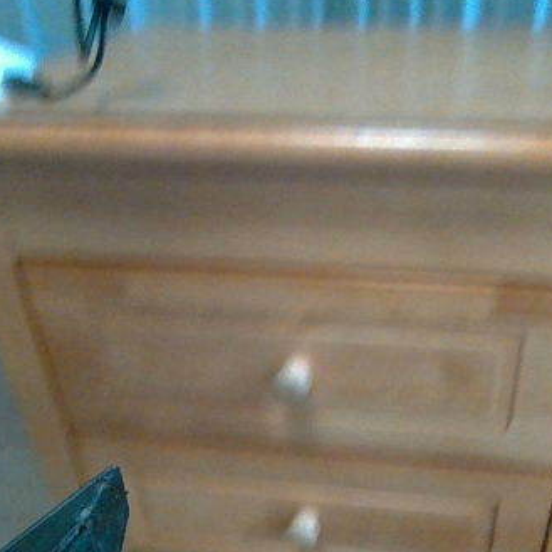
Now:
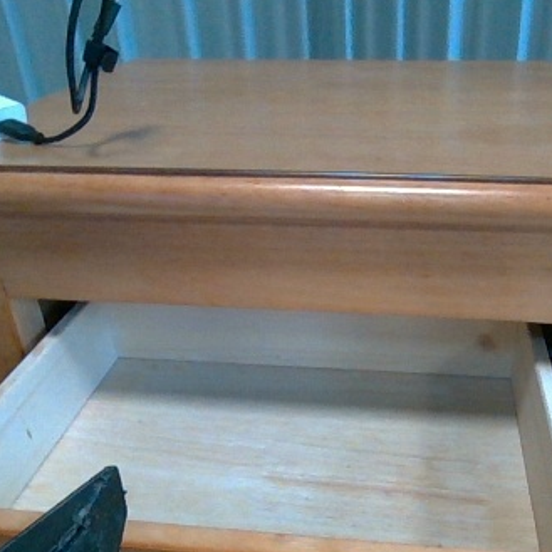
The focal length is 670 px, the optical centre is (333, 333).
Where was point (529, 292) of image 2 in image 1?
[547, 252]
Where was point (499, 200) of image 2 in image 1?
[517, 153]
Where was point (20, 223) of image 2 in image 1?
[26, 180]
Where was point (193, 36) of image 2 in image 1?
[205, 13]
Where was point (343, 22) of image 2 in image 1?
out of view
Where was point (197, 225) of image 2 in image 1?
[205, 181]
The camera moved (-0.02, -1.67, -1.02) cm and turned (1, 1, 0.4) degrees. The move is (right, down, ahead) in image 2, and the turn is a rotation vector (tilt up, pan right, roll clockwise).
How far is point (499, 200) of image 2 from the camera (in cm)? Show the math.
In image 1: (517, 153)
Lens distortion: small
With the camera's turn undone = (517, 153) rotated by (-1, -1, -0.4) degrees = (502, 165)
Disparity in y = 165 - 200 = -35 px
Pixels from centre = 165 - 333 = -168 px
Depth = (focal length · move down - pixels from centre · move ahead) / disparity = (670 · (-1.67) - (-168) · (-1.02)) / (-35) = (-1118.9 - 171.36) / (-35) = -1290.26 / (-35) = 36.9 cm
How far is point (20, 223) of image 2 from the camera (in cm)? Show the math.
In image 1: (26, 180)
Lens distortion: small
With the camera's turn undone = (26, 180) rotated by (-1, -1, -0.4) degrees = (12, 193)
Disparity in y = 193 - 223 = -30 px
Pixels from centre = 193 - 333 = -140 px
Depth = (focal length · move down - pixels from centre · move ahead) / disparity = (670 · (-1.67) - (-140) · (-1.02)) / (-30) = (-1118.9 - 142.8) / (-30) = -1261.7 / (-30) = 42.1 cm
